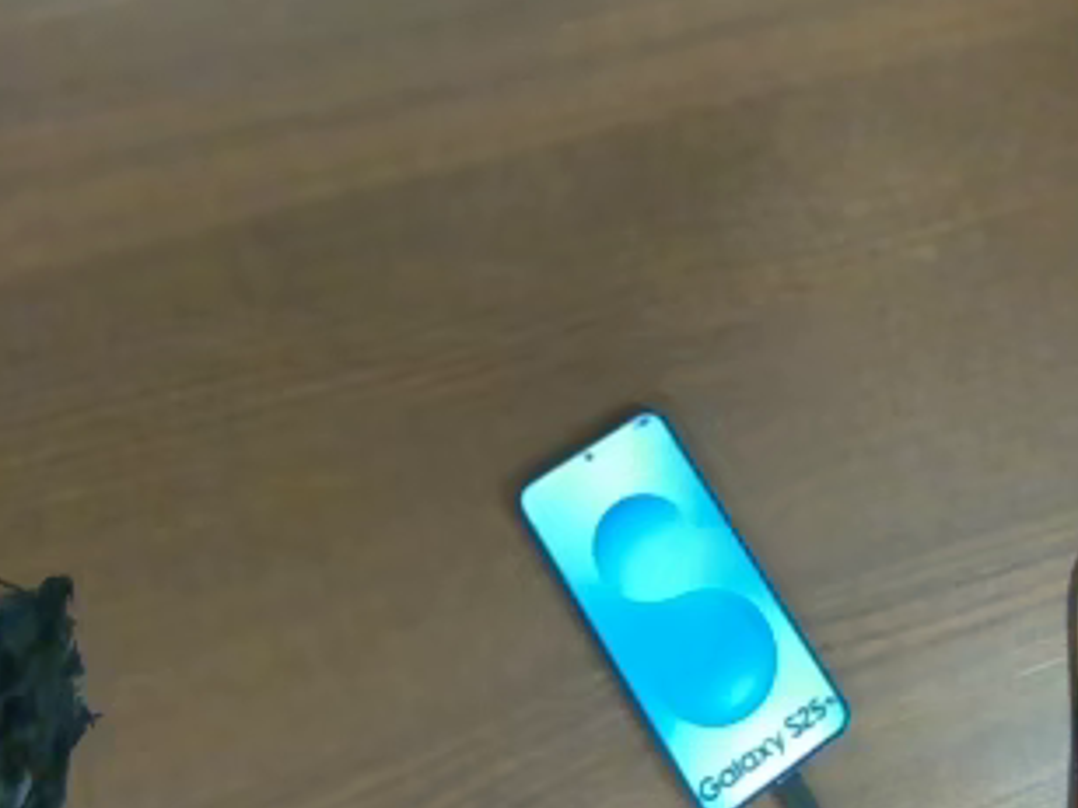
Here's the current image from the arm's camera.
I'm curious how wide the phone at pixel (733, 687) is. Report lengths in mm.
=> 74
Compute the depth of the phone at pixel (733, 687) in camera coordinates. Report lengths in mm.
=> 473
